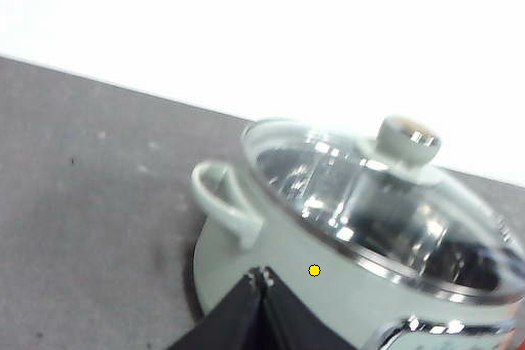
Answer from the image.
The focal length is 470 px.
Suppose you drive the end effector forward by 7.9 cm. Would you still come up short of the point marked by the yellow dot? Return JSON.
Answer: {"answer": true}
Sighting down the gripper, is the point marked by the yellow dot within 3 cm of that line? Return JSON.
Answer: {"answer": false}
